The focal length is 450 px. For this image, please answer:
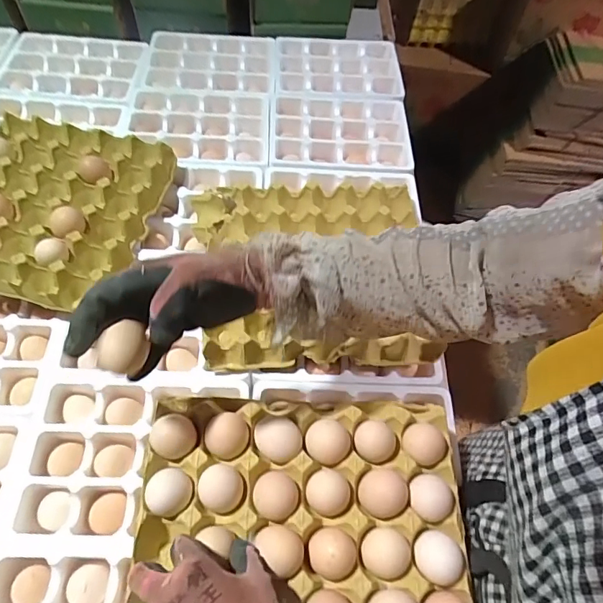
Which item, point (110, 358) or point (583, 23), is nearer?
point (110, 358)

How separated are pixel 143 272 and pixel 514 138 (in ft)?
5.309

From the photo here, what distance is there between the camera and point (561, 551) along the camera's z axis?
227 millimetres

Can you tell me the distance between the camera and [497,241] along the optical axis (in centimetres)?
34.2

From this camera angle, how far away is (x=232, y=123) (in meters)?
0.831

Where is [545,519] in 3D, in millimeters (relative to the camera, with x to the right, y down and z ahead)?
(126, 114, 225)

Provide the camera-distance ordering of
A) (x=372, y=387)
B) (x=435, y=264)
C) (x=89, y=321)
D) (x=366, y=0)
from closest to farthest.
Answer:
(x=89, y=321) < (x=435, y=264) < (x=372, y=387) < (x=366, y=0)

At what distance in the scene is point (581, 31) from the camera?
1.535m

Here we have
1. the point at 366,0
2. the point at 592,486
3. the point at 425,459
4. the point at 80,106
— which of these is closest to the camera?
the point at 592,486

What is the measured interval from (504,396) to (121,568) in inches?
50.99

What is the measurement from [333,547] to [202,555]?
117mm

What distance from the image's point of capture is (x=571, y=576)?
8.43 inches

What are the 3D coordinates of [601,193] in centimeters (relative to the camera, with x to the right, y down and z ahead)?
(17.7, -6.2, 27.0)

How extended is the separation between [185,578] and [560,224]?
341 millimetres

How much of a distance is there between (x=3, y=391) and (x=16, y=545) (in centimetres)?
19.2

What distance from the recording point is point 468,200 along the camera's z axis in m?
1.820

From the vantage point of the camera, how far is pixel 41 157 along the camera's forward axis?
2.262 ft

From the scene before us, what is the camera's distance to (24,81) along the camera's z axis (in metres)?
0.845

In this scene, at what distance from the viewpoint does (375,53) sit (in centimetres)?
100.2

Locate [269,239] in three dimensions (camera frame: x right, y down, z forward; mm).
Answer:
(-25, -47, 352)

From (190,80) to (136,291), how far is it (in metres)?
0.735

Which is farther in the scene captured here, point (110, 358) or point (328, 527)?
point (328, 527)

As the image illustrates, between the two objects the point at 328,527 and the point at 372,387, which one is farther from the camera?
the point at 372,387
